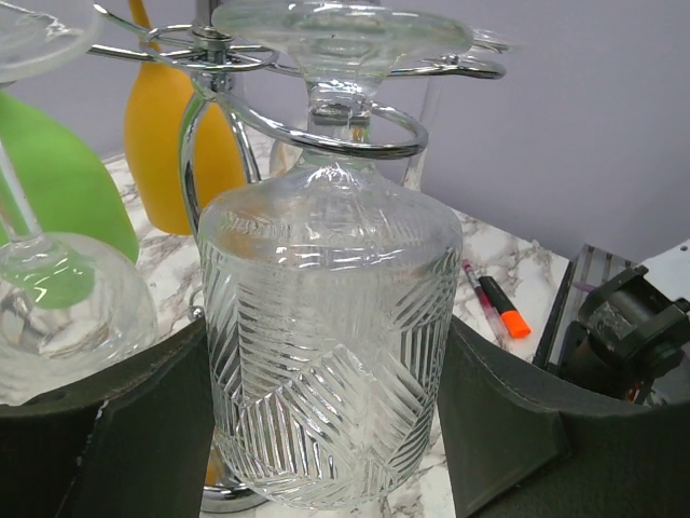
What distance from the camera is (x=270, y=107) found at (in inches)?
36.07

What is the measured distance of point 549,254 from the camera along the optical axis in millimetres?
687

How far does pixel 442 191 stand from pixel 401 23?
0.751m

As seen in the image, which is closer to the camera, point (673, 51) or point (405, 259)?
point (405, 259)

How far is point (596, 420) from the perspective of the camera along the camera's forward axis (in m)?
0.049

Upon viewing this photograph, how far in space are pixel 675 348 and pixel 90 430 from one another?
452 millimetres

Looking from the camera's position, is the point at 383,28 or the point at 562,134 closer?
the point at 383,28

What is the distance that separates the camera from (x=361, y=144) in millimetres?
88

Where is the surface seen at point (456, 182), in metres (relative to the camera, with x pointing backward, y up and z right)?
(-0.774, 0.149, 0.198)

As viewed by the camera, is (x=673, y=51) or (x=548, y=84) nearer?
(x=673, y=51)

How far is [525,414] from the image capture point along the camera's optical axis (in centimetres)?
6.9

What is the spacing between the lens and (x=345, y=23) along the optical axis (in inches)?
2.76

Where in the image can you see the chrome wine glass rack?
(188,141)

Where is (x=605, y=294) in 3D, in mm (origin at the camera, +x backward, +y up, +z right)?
(-403, -29, 247)

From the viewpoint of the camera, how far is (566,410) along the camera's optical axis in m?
0.061

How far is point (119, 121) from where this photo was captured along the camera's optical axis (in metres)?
0.704

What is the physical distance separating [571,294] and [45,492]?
2.164ft

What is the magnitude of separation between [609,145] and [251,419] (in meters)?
0.694

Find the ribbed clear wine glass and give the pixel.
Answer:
[329, 345]
